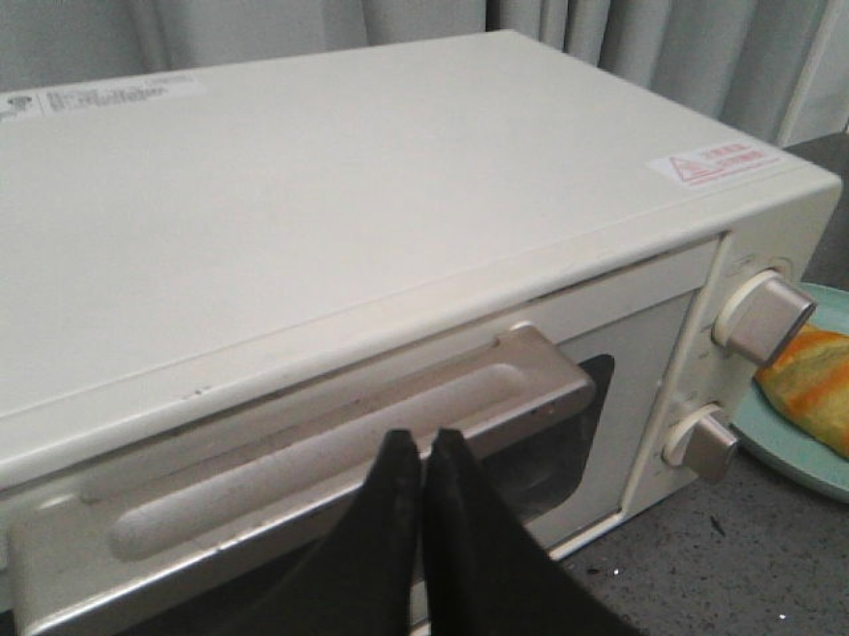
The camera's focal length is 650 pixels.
How distant is the oven from the gripper fingertips? I need it in centimeters.
=> ~8.0 centimetres
State the distance between the gripper fingertips and the plate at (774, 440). I need it in centimeters.
=> ~35.1 centimetres
Distance between end-effector fingertips and the golden striped bread? I need it in centimeters.
=> ~36.4 centimetres
